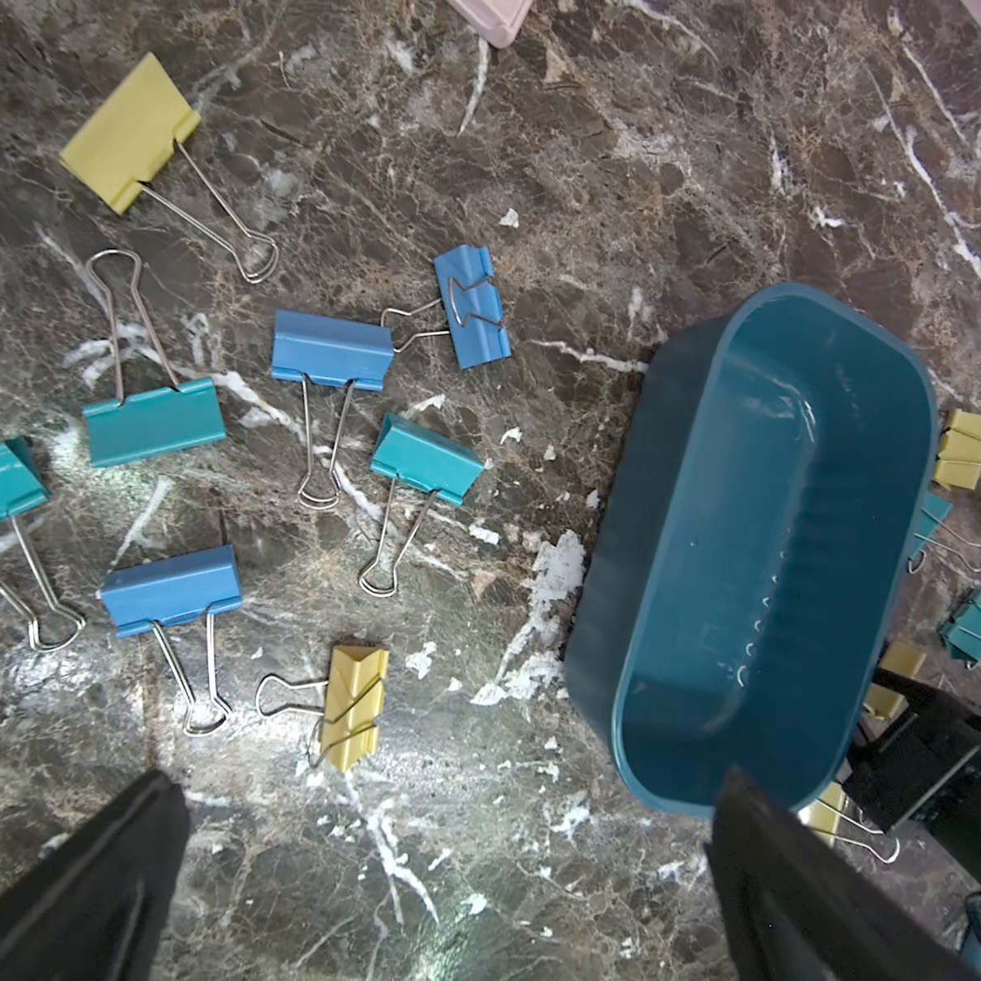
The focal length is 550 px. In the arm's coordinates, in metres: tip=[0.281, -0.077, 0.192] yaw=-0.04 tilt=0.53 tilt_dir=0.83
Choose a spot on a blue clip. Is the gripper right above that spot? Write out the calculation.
Blue clip: at (464, 271)
Spot straight below the gripper: (309, 577)
Error right in the picture ≈ 0.069 m
Error up in the picture ≈ 0.133 m
Picture right, in the arm's axes = (cos(yaw), sin(yaw)) = (cos(-0.04), sin(-0.04)) = (0.999, -0.040)
Picture up, in the arm's axes = (-sin(yaw), cos(yaw)) = (0.040, 0.999)
Move = error right × picture right + error up × picture up = 0.069 × (0.999, -0.040) + 0.133 × (0.040, 0.999) = (0.074, 0.130) m
Goal = tip + move = (0.281, -0.077) + (0.074, 0.130) = (0.355, 0.053) m
Distance to move = √(0.074² + 0.130²) = 0.150 m
Lined up (within 0.02 m)? 0.150 ≥ 0.02, so no
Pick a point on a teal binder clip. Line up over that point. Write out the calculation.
Teal binder clip: at (164, 420)
Spot straight below the gripper: (309, 577)
Error right in the picture ≈ -0.058 m
Error up in the picture ≈ 0.068 m
Picture right, in the arm's axes = (cos(yaw), sin(yaw)) = (cos(-0.04), sin(-0.04)) = (0.999, -0.040)
Picture up, in the arm's axes = (-sin(yaw), cos(yaw)) = (0.040, 0.999)
Move = error right × picture right + error up × picture up = -0.058 × (0.999, -0.040) + 0.068 × (0.040, 0.999) = (-0.055, 0.070) m
Goal = tip + move = (0.281, -0.077) + (-0.055, 0.070) = (0.226, -0.007) m
Distance to move = √((-0.055)² + 0.070²) = 0.089 m
Already lined up (within 0.02 m)? 0.089 ≥ 0.02, so no
